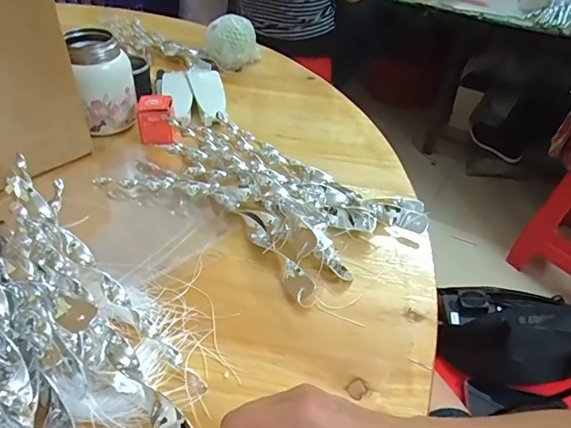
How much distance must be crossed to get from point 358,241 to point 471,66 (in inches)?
67.87

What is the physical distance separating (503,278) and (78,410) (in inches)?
56.44

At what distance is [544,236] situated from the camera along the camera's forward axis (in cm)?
136.3

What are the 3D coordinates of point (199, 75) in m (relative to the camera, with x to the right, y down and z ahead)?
(-0.139, -0.224, 0.734)

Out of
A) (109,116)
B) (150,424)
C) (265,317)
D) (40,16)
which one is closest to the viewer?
(150,424)

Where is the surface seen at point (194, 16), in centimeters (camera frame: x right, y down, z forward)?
(-41.7, -90.4, 207.3)

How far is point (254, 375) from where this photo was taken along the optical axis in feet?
1.257

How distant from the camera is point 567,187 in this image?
1.277 m

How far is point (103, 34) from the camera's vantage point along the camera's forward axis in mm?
593

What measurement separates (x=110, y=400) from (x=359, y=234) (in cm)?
29.2

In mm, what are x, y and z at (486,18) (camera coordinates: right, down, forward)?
(655, -640, 1481)

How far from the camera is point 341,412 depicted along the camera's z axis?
9.32 inches

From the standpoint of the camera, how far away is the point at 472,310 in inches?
27.57

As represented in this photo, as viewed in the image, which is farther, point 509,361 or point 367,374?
point 509,361

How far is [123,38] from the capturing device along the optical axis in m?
0.838

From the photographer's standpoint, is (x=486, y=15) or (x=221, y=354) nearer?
(x=221, y=354)

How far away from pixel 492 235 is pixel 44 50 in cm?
193.7

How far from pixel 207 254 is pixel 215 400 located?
160mm

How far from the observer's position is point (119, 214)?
530mm

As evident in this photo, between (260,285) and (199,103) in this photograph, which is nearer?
(260,285)

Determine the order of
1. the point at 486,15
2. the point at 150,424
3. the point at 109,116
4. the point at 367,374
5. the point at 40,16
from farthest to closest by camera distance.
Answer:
the point at 486,15, the point at 109,116, the point at 40,16, the point at 367,374, the point at 150,424

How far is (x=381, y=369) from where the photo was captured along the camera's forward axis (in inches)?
15.41
